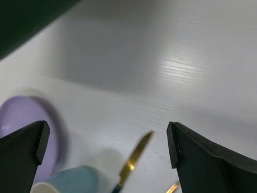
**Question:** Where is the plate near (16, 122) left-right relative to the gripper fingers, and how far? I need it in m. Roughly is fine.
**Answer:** Approximately 0.23 meters left.

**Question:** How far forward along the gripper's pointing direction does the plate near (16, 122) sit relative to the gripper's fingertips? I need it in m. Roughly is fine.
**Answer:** I'd say 0.20 meters.

